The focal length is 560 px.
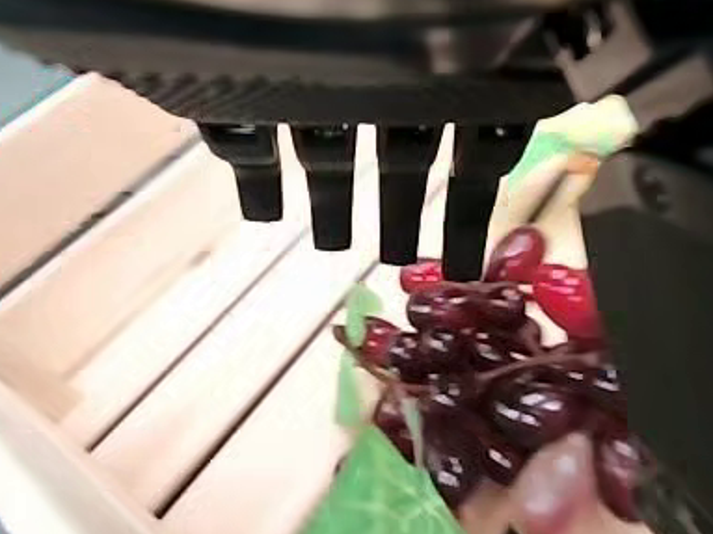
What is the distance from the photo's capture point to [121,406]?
0.28 meters

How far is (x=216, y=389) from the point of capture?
0.862 feet

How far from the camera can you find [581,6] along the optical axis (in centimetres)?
5.5

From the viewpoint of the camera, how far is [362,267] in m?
0.29

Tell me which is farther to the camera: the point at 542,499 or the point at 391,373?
the point at 391,373

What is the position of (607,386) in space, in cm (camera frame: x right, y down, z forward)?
(7.5, 3.5, 16.8)

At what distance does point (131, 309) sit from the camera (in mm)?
328

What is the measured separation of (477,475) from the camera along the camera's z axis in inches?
7.01

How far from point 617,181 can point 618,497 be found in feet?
0.43

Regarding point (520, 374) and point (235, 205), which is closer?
point (520, 374)

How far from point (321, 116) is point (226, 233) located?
0.28 m

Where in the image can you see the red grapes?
(479, 376)

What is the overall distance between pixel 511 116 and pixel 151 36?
45 millimetres

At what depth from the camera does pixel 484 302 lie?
0.20 m

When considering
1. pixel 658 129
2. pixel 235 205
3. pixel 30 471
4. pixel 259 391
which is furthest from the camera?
pixel 235 205

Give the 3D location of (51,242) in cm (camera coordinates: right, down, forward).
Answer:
(-16.6, -1.3, 31.2)

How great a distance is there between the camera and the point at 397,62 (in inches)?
2.46

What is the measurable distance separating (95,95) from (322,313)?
0.582 feet
